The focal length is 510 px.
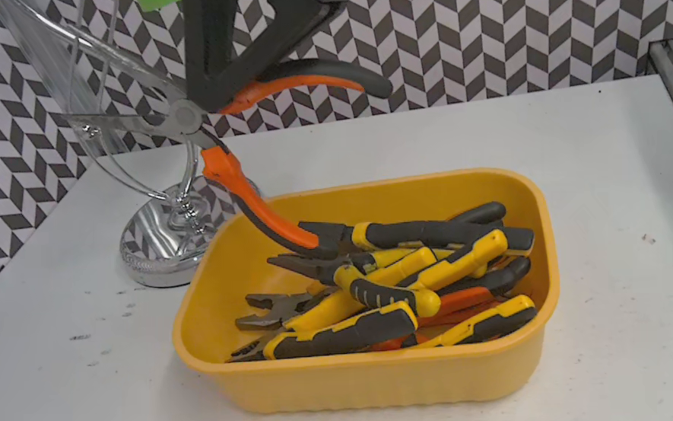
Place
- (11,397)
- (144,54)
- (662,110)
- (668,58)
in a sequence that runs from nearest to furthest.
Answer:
(11,397) < (662,110) < (668,58) < (144,54)

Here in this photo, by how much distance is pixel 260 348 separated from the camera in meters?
0.349

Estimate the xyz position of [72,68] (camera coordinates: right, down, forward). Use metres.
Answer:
(-0.328, -0.159, 0.719)

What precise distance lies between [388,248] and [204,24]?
15.9cm

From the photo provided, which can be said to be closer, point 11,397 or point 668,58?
point 11,397

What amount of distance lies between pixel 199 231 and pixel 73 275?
0.471ft

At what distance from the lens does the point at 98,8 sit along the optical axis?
69.3 cm

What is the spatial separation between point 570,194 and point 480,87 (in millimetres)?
252

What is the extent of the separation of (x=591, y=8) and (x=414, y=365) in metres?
0.472

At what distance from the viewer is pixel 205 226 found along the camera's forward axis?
1.648 feet

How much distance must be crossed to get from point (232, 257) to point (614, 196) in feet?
1.023

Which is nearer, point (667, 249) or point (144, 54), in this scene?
point (667, 249)

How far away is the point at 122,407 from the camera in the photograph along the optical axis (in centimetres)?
38.0

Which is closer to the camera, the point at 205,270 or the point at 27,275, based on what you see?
the point at 205,270

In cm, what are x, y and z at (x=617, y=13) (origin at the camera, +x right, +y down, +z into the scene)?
(30.7, -19.6, 56.6)

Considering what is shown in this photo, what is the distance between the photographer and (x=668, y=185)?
39.9cm

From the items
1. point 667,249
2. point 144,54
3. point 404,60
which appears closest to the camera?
point 667,249

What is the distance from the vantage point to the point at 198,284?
0.369 meters

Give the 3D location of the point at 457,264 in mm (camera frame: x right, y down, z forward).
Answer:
(73, 32, 296)

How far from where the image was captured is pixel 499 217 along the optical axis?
0.323 m

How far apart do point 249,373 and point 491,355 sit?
0.474 ft

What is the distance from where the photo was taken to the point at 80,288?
51.1 cm

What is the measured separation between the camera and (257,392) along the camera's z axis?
0.322 m
